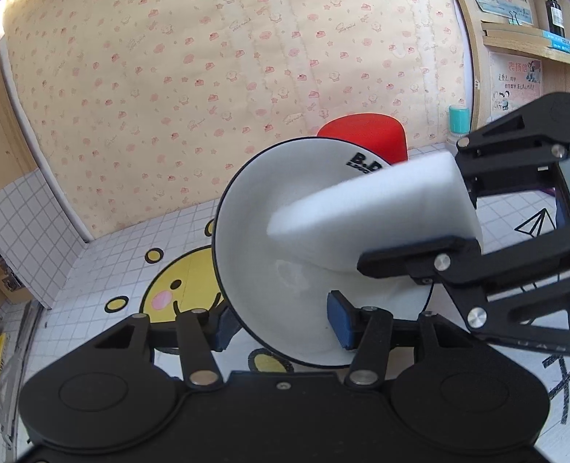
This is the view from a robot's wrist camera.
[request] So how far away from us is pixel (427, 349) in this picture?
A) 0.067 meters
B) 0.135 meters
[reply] A) 0.067 meters
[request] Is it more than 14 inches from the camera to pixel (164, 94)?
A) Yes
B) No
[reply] B) No
